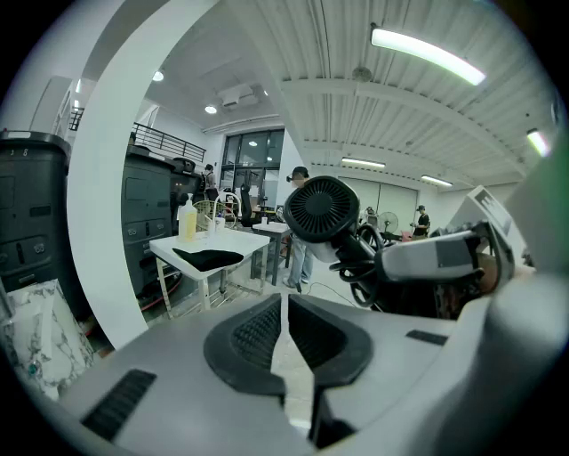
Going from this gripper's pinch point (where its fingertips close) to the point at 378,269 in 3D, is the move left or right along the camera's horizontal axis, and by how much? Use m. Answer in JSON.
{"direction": "right", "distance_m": 0.059}

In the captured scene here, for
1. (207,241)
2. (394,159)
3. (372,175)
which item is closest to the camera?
(207,241)

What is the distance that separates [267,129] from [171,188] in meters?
6.08

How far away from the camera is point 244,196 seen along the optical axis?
8.248 ft

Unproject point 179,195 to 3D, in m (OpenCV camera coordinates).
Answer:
(-1.140, -0.353, 1.233)

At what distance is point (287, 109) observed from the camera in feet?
5.96

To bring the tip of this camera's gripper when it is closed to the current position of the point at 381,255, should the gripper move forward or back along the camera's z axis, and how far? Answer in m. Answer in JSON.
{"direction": "back", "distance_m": 0.027}

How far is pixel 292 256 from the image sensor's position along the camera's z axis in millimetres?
2564

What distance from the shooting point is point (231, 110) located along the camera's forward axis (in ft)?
15.01

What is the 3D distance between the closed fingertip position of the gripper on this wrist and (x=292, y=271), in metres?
1.74

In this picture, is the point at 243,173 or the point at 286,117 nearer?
the point at 286,117

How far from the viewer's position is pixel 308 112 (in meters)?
2.11

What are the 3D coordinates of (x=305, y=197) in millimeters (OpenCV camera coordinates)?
(22, -31, 131)

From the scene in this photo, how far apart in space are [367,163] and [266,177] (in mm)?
4164

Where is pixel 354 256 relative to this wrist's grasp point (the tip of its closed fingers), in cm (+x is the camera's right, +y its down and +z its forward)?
(5.5, -2.7, 0.1)

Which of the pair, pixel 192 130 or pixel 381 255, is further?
pixel 192 130

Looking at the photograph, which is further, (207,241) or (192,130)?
(192,130)

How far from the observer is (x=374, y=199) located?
4.80 m

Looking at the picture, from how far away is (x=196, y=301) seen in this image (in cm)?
94.0

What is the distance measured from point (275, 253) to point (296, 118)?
2.54 m

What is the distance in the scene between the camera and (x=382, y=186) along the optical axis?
4662 mm

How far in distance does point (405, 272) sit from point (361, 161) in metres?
4.31

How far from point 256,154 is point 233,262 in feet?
21.54

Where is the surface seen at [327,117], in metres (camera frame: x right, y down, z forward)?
(0.867, -2.185, 2.143)

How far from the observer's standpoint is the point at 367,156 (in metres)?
3.31

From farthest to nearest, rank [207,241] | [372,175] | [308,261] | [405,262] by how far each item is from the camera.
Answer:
[372,175] → [308,261] → [207,241] → [405,262]

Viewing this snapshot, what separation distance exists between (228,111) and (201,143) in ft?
7.88
